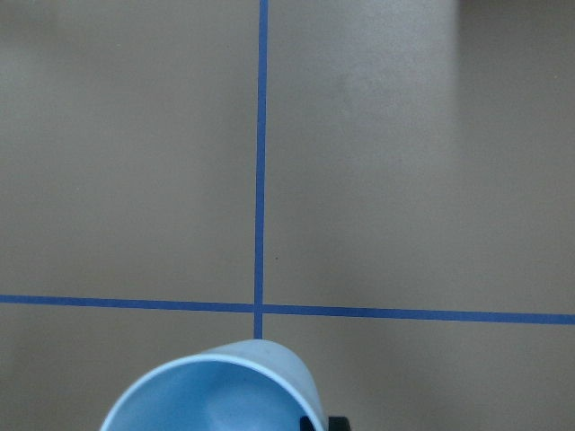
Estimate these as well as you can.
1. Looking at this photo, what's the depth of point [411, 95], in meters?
about 0.450 m
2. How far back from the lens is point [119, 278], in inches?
about 19.7 in
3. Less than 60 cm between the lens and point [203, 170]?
yes
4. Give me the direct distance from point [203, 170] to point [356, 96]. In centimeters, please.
about 19.4 cm
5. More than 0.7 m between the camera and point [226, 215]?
no
